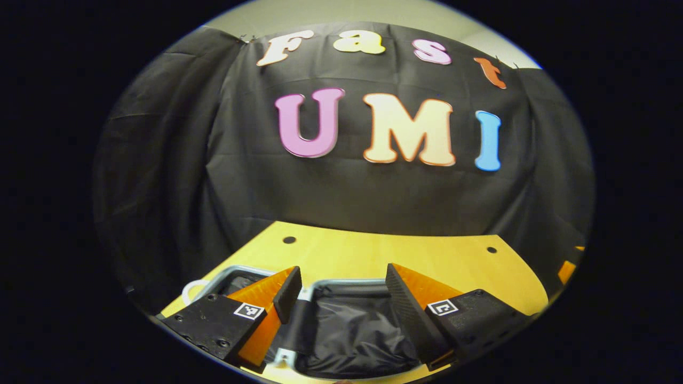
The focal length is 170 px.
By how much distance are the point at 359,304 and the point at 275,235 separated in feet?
1.53

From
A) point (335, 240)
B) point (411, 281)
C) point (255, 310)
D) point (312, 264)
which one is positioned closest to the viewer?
point (255, 310)

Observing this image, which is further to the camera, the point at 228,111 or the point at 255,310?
the point at 228,111

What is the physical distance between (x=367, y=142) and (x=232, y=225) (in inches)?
32.99

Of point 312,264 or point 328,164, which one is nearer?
point 312,264

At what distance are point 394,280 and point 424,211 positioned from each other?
2.068 feet

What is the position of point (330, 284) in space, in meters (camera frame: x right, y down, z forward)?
(-0.023, 0.229, 0.333)

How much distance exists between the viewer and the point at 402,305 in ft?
0.28

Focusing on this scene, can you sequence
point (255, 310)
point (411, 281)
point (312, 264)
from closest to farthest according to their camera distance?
point (255, 310) → point (411, 281) → point (312, 264)

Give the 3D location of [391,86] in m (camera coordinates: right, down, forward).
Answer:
(0.193, -0.467, 0.509)

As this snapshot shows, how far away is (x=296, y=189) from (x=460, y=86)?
0.91 meters

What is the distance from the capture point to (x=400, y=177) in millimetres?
632

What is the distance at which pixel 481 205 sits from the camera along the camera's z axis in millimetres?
595

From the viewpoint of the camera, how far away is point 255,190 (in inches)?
30.44

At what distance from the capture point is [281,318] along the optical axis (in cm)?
7.6

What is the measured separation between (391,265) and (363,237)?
552 millimetres

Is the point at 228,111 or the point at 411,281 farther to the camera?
the point at 228,111

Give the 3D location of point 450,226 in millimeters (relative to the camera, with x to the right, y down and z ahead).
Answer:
(509, 168, 663)

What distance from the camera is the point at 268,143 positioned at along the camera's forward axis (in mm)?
678

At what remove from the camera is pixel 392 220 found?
70.2 centimetres

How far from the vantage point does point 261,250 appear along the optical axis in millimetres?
535

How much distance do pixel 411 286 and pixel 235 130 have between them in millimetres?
929

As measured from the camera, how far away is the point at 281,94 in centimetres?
58.7
